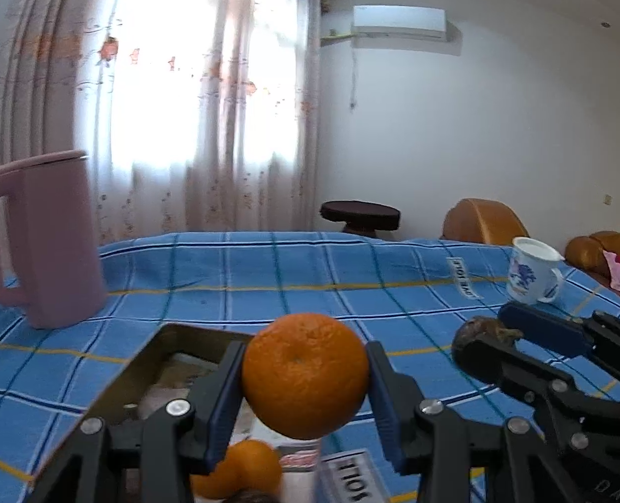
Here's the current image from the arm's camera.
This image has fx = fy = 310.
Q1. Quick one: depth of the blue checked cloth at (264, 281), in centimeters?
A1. Around 42.8 centimeters.

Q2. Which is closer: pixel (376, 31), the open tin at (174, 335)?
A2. The open tin at (174, 335).

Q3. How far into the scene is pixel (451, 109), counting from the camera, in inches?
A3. Around 84.8 inches.

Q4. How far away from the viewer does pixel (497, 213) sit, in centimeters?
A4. Around 135.2 centimeters.

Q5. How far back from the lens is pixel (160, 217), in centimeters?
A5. Around 116.3 centimeters.

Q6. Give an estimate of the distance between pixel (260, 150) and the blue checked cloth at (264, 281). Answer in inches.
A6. Around 62.6 inches.

